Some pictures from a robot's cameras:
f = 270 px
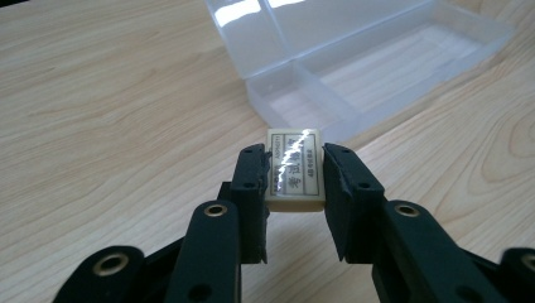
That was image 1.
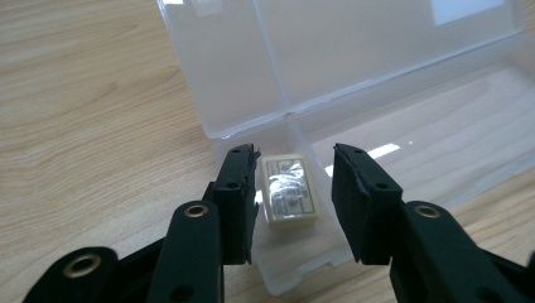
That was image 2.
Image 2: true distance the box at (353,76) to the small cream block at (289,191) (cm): 7.5
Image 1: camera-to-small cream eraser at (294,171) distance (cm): 9.6
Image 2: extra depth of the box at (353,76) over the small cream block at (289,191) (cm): 2.7
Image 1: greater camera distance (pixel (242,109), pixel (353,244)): pixel (242,109)
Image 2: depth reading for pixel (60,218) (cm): 13.2
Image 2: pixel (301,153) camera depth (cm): 14.9
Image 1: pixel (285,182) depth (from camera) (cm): 9.4
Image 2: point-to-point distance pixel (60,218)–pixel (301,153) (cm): 12.4
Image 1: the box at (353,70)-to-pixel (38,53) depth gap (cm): 3.7
